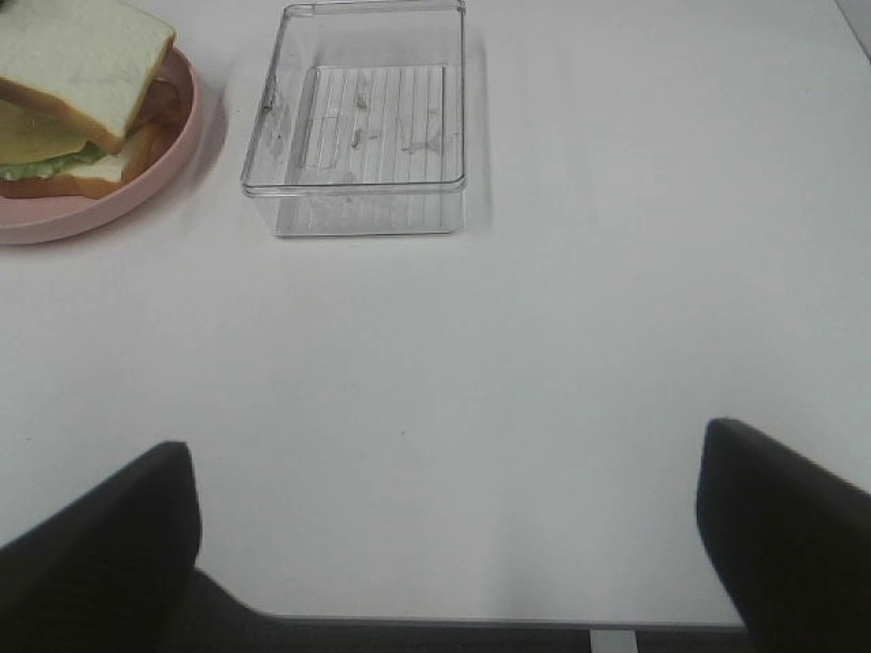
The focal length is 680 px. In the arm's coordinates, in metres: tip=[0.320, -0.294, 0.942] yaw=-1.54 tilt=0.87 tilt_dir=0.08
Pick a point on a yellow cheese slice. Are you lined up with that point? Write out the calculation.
Yellow cheese slice: pixel (31, 136)
Spot straight below the gripper: (449, 599)
Gap right in the image ≈ -0.267 m
Gap up in the image ≈ 0.282 m
Image right, in the arm's axes = (cos(yaw), sin(yaw)) = (cos(-1.54), sin(-1.54)) = (0.031, -1.000)
Image up, in the arm's axes = (-sin(yaw), cos(yaw)) = (1.000, 0.031)
Move = gap right * image right + gap up * image up = -0.267 * (0.031, -1.000) + 0.282 * (1.000, 0.031) = (0.274, 0.276) m
New position = tip + move = (0.320, -0.294) + (0.274, 0.276) = (0.594, -0.018) m
Distance to move = sqrt(0.274^2 + 0.276^2) = 0.389 m
Lined up (within 0.02 m)? 0.389 >= 0.02, so no
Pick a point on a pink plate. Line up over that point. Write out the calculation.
Pink plate: pixel (46, 218)
Spot straight below the gripper: (449, 599)
Gap right in the image ≈ -0.238 m
Gap up in the image ≈ 0.215 m
Image right, in the arm's axes = (cos(yaw), sin(yaw)) = (cos(-1.54), sin(-1.54)) = (0.031, -1.000)
Image up, in the arm's axes = (-sin(yaw), cos(yaw)) = (1.000, 0.031)
Move = gap right * image right + gap up * image up = -0.238 * (0.031, -1.000) + 0.215 * (1.000, 0.031) = (0.208, 0.245) m
New position = tip + move = (0.320, -0.294) + (0.208, 0.245) = (0.528, -0.049) m
Distance to move = sqrt(0.208^2 + 0.245^2) = 0.321 m
Lined up to begin with (within 0.02 m)? 0.321 >= 0.02, so no
